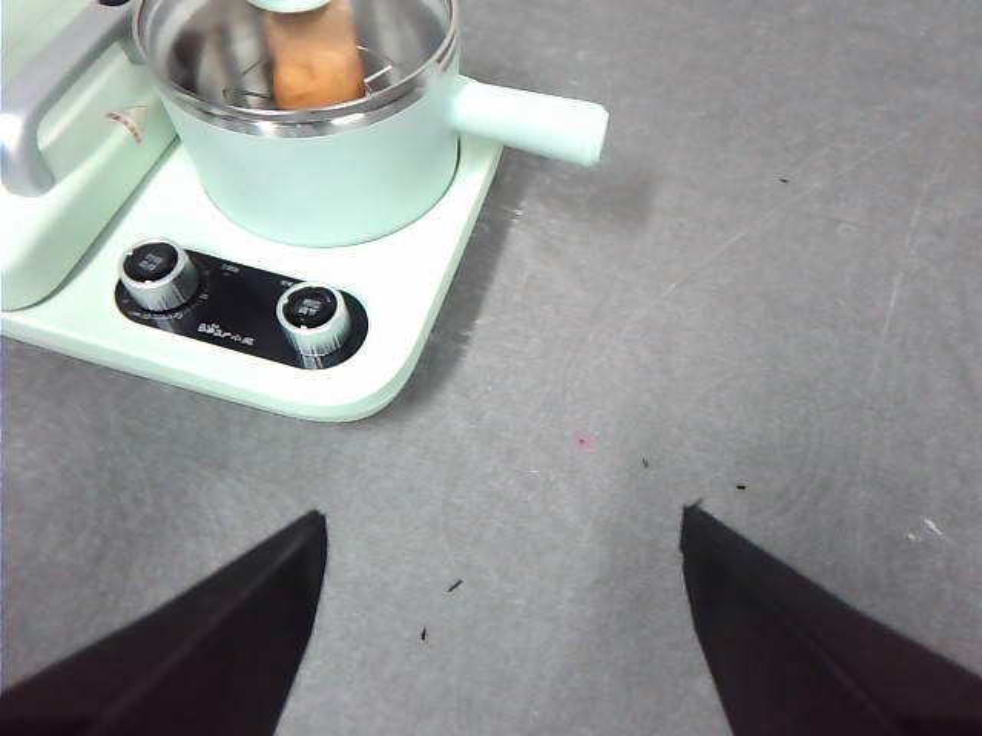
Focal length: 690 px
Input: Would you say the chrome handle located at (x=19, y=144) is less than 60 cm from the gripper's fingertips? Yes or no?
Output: yes
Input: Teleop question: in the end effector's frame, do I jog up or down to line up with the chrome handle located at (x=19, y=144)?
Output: up
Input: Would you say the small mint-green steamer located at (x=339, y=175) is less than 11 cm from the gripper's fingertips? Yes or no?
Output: no
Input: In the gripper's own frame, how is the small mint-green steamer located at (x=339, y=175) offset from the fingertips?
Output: 8.1 cm to the left; 3.6 cm up; 24.8 cm forward
